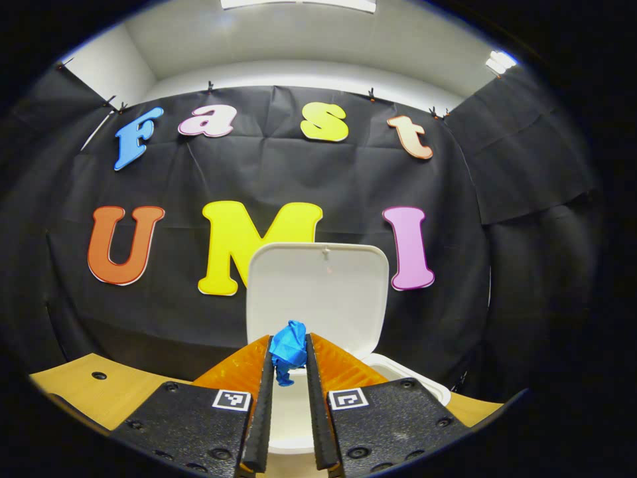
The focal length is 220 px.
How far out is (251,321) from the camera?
21.1 cm

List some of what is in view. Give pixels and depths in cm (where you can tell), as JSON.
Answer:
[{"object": "white desktop bin", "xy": [295, 418]}, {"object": "crumpled blue paper", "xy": [288, 348], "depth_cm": 11.2}]

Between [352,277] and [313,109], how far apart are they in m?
0.766

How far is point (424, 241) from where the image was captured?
0.610 meters

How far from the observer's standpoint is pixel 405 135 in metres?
0.694

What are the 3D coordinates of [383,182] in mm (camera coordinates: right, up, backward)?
(220, 211, -666)

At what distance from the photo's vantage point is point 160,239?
45.5 cm

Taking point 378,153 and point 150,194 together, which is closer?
point 150,194

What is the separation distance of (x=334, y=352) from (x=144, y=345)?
56.6cm

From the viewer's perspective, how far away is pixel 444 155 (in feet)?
2.223

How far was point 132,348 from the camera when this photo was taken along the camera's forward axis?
0.324m

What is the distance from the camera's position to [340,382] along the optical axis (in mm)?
76

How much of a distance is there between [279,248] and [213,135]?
0.612 meters

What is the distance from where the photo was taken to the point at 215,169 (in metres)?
0.546

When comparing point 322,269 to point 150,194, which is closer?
point 322,269

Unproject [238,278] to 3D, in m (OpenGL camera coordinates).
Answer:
(-0.192, -0.109, -0.479)

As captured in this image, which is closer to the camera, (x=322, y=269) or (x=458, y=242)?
(x=322, y=269)

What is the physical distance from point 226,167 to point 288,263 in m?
0.488
